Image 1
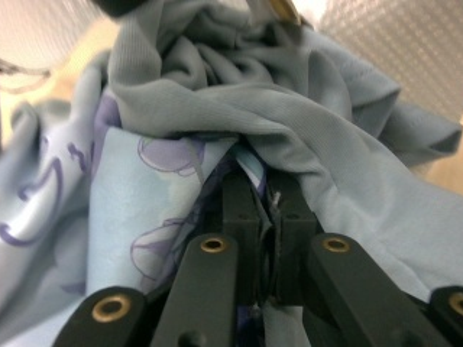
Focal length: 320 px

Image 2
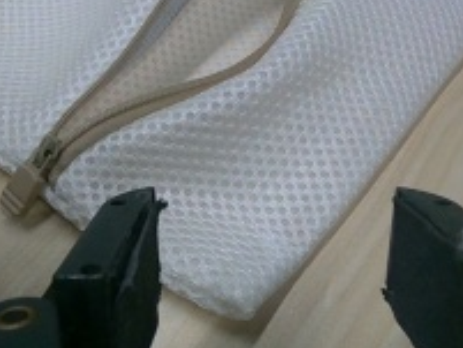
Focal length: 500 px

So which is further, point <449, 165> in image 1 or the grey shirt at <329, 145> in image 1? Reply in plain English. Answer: Comparing point <449, 165> in image 1 with the grey shirt at <329, 145> in image 1, the object at greater depth is point <449, 165> in image 1.
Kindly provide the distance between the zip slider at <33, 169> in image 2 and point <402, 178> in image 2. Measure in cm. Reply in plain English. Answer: The distance from the zip slider at <33, 169> in image 2 to point <402, 178> in image 2 is 11.9 centimetres.
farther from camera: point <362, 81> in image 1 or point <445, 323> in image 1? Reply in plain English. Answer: Seen from the camera, of point <362, 81> in image 1 and point <445, 323> in image 1 the further one is point <362, 81> in image 1.
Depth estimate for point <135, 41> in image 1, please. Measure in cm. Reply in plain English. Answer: Point <135, 41> in image 1 appears at a camera distance of 9.3 centimetres.
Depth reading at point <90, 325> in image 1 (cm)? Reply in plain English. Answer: The image puts point <90, 325> in image 1 at a depth of 5.2 centimetres.
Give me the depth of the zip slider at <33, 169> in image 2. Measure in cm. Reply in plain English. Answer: The camera sees the zip slider at <33, 169> in image 2 at a depth of 15.5 centimetres.
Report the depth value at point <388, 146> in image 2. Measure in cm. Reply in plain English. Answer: Point <388, 146> in image 2 has a depth from the camera of 17.3 centimetres.
